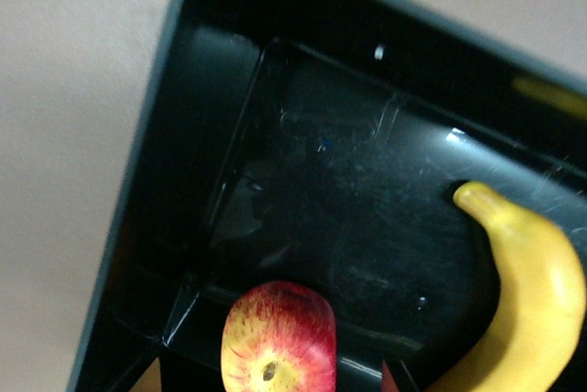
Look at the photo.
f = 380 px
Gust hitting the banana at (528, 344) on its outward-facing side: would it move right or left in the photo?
Left.
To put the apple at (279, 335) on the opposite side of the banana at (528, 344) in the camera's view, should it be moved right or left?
Right.
